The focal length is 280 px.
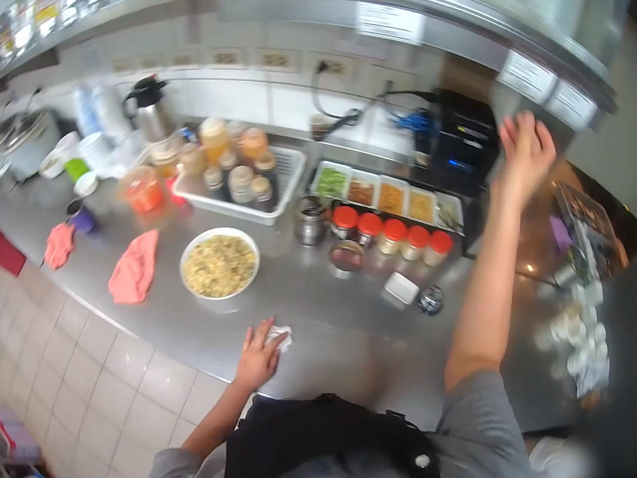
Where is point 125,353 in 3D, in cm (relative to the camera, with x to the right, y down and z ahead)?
(-120.3, 73.6, 131.3)

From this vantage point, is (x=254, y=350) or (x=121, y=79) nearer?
(x=254, y=350)

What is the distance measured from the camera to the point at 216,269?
0.63 meters

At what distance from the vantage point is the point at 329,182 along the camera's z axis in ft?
2.60

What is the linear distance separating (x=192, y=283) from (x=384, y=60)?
721mm

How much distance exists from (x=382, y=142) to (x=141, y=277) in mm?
801

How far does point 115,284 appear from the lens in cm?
62.7

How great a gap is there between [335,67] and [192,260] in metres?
0.62

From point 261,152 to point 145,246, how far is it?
0.45m

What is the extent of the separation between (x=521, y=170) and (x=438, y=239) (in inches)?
18.52

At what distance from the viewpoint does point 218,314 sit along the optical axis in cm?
70.6

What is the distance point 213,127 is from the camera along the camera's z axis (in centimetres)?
71.5

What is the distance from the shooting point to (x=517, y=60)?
0.23 metres

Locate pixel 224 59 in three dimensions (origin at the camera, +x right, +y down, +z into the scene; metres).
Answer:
(-0.266, -0.531, 0.650)

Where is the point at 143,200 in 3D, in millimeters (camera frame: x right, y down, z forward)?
(-598, -133, 805)

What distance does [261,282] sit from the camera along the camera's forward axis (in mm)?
804

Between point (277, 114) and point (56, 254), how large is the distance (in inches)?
35.72

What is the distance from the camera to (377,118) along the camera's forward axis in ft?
2.38

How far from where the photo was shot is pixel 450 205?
81.6 centimetres
